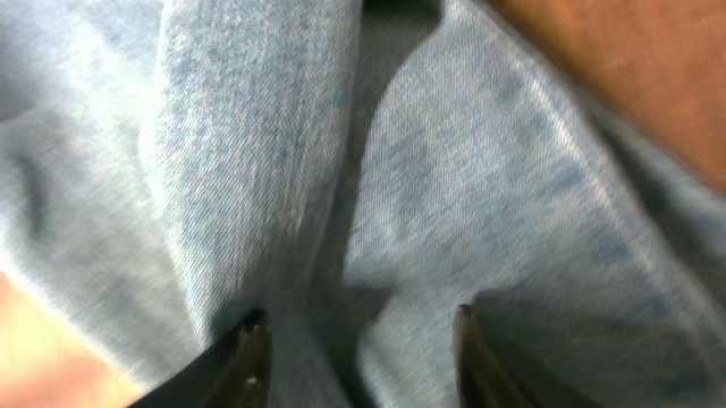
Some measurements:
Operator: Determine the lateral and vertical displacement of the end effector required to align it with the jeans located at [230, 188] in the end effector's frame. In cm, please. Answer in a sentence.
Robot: To center the jeans located at [230, 188] on the tool axis, the gripper moves 3.5cm to the left and 3.3cm up.
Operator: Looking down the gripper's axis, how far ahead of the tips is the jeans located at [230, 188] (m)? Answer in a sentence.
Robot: The approach depth from the fingertips to the jeans located at [230, 188] is about 0.020m.
